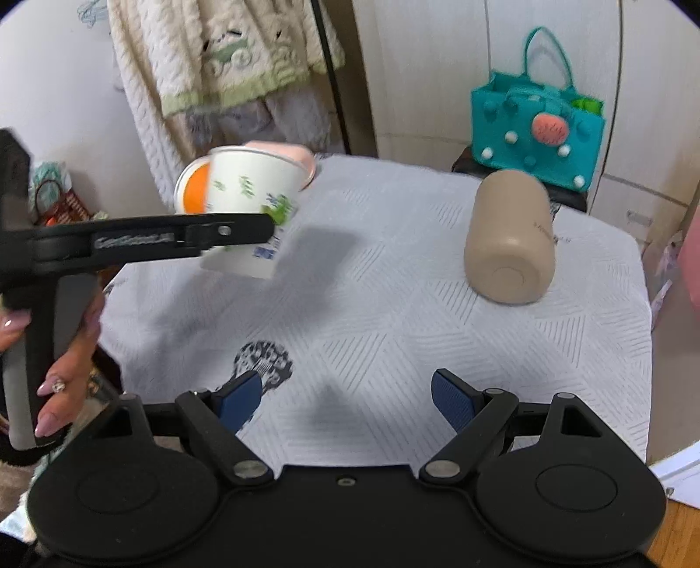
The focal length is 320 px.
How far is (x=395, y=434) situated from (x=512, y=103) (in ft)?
2.123

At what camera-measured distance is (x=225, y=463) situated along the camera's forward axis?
2.27 inches

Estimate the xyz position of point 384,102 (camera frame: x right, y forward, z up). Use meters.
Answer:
(0.117, 0.815, 0.579)

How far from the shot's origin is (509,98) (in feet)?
1.561

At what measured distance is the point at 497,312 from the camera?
0.245 metres

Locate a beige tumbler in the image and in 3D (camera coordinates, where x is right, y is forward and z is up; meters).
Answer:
(509, 239), at (0.115, 0.205, 0.044)

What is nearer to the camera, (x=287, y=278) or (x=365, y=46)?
(x=287, y=278)

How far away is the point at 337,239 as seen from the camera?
329 mm

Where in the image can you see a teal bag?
[537, 118]

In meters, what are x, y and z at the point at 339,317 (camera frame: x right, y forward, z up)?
(-0.004, 0.267, -0.012)

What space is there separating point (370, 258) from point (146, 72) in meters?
0.915

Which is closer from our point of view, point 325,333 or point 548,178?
point 325,333

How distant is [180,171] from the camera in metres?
0.848

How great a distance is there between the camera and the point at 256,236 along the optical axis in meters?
0.165

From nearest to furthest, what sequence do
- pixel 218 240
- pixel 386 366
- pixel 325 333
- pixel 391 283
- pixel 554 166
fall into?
pixel 218 240, pixel 386 366, pixel 325 333, pixel 391 283, pixel 554 166

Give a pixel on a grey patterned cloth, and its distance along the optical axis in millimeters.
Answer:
(394, 315), 259 millimeters

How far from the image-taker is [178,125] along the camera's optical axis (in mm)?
786

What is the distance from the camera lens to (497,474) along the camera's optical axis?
5.2 centimetres

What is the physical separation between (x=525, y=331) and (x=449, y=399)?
0.498 feet

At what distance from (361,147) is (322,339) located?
3.631 feet
